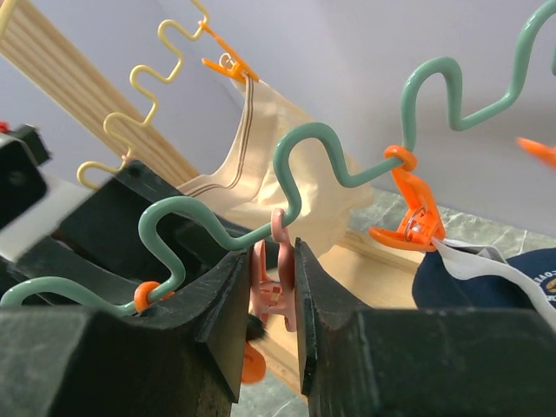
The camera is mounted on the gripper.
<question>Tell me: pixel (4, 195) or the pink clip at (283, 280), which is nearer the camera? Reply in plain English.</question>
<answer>Comparing pixel (4, 195) with the pink clip at (283, 280), the nearer to the camera is the pink clip at (283, 280).</answer>
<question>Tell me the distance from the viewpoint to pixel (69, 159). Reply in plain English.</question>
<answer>Measured from the camera, pixel (69, 159) is 57.8 cm away.</answer>
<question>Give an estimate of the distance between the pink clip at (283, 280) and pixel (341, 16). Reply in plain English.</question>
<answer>Taking depth into account, the pink clip at (283, 280) and pixel (341, 16) are 34.4 cm apart.</answer>
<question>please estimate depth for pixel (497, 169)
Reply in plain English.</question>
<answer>Pixel (497, 169) has a depth from the camera of 40.7 cm.</answer>
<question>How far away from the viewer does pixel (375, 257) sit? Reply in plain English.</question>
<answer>The camera is separated from pixel (375, 257) by 52.5 cm.</answer>
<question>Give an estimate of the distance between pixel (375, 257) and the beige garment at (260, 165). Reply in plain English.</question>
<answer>The estimated distance from the beige garment at (260, 165) to pixel (375, 257) is 26.6 cm.</answer>
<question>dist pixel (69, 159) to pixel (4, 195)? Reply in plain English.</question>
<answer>Pixel (69, 159) and pixel (4, 195) sit about 47.0 cm from each other.</answer>
